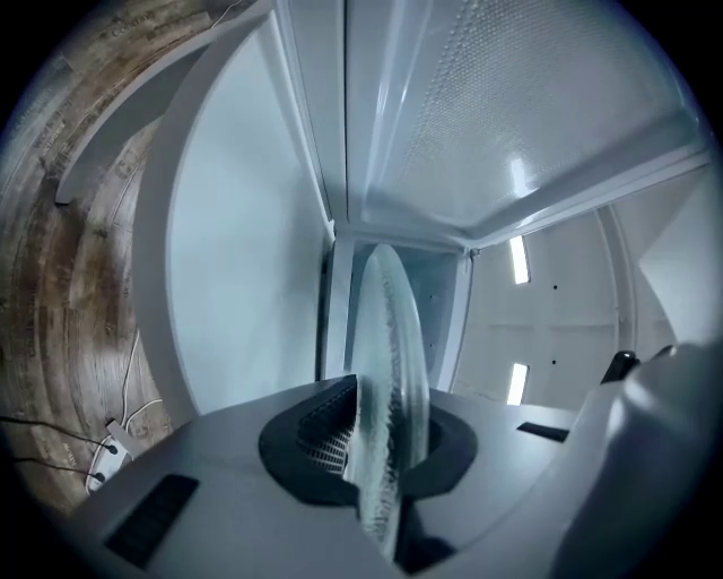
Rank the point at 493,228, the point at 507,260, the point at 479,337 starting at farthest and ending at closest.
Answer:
1. the point at 479,337
2. the point at 507,260
3. the point at 493,228

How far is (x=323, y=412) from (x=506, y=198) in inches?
8.68

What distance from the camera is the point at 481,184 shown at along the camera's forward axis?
0.116 metres

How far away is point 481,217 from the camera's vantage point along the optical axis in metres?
0.166

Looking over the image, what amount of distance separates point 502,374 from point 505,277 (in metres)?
1.771

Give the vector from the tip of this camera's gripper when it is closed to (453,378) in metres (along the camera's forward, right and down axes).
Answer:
(0.159, 0.159, 0.106)

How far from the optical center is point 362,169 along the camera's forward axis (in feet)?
0.376

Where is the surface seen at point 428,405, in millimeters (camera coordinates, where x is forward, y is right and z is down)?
(67, 31, 53)

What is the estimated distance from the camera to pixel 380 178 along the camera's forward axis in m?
0.133

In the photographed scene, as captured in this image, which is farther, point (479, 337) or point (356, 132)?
point (479, 337)

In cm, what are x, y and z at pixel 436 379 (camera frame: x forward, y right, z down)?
(27.3, 13.5, 16.1)

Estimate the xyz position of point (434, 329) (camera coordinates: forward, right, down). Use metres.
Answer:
(0.356, 0.160, 0.087)

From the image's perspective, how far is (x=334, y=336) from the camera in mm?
246

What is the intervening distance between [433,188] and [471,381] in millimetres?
4240

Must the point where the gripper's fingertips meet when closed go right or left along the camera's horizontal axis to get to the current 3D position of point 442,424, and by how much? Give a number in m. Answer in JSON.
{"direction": "right", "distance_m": 0.023}

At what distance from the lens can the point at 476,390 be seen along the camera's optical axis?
2.851 meters

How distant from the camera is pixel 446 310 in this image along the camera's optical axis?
27.6 centimetres

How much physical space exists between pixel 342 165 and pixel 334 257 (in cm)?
13.8

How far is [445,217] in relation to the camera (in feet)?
0.606

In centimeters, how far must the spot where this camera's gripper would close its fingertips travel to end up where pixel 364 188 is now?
14.8

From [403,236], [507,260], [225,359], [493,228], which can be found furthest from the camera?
[507,260]

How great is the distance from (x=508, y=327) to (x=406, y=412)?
139.56 inches

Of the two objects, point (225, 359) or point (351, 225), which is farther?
point (351, 225)

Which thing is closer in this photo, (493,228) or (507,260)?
(493,228)

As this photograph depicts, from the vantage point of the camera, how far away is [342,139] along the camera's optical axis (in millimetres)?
86

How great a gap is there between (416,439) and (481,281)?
4.083m

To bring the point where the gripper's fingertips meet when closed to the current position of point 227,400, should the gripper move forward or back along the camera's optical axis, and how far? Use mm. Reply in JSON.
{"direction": "back", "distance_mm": 50}
